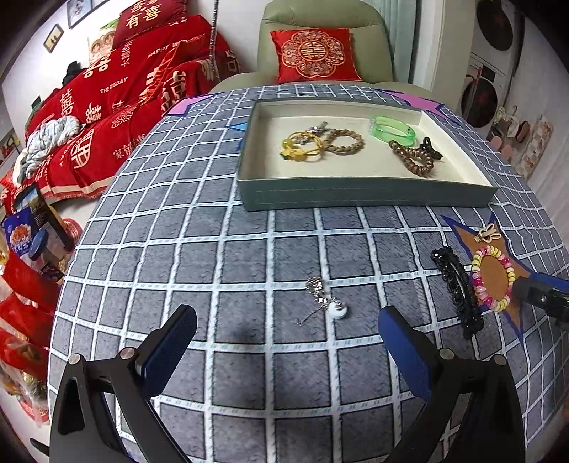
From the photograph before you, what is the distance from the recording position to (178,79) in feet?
2.094

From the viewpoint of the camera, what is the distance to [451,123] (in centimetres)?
34.7

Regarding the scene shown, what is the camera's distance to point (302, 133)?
9.57 inches

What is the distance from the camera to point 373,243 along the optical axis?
0.165 meters

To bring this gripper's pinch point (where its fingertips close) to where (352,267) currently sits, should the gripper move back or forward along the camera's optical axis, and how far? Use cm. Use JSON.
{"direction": "forward", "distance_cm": 2.4}

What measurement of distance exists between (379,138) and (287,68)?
884 millimetres

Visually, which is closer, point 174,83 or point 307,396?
point 307,396

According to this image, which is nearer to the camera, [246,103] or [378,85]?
[246,103]

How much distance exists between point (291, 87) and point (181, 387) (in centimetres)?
56.1

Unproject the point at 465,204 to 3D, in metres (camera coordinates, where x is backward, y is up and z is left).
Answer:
(-0.184, 0.044, -0.201)

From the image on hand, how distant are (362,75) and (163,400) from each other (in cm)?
134.2

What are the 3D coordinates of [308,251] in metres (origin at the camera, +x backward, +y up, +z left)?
(-0.164, -0.006, -0.016)

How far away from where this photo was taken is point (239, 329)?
0.436 ft

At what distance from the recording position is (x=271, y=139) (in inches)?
10.16

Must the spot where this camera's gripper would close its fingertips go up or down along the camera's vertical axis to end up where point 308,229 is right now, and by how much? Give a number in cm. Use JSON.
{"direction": "up", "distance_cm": 4.6}

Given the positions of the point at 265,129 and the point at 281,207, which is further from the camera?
the point at 265,129

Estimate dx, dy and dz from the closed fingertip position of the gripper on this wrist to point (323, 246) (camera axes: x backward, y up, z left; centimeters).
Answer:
(-3.5, 3.3, -2.8)

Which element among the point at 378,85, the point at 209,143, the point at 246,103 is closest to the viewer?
the point at 209,143

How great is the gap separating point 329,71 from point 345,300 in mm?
1072

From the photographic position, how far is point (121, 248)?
0.173m

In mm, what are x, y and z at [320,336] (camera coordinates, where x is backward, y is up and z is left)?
(-128, -58, -21)

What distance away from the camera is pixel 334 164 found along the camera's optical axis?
221 mm

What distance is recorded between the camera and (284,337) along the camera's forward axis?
0.129 metres

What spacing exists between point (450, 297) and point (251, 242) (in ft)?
0.547

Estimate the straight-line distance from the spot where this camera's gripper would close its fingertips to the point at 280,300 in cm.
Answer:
1.4

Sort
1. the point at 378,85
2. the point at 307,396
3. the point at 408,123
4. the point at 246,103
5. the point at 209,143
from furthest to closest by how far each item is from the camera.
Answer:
the point at 378,85, the point at 246,103, the point at 408,123, the point at 209,143, the point at 307,396

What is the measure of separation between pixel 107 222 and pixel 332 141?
0.969ft
